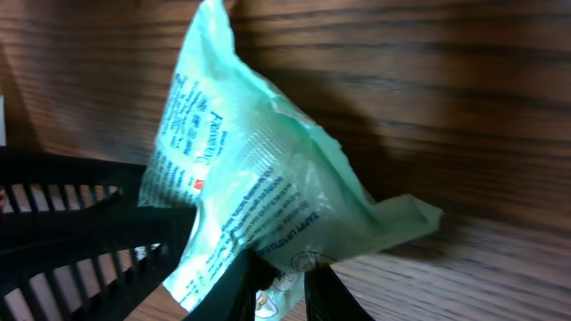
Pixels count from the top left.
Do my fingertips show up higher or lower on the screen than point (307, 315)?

In the camera image, the fingertips appear higher than point (307, 315).

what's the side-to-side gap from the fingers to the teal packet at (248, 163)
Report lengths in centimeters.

Probably 0.9 cm left.

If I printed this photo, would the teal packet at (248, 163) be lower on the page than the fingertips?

No.

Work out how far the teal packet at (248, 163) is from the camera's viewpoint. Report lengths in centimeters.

The teal packet at (248, 163) sits about 7.9 cm away.

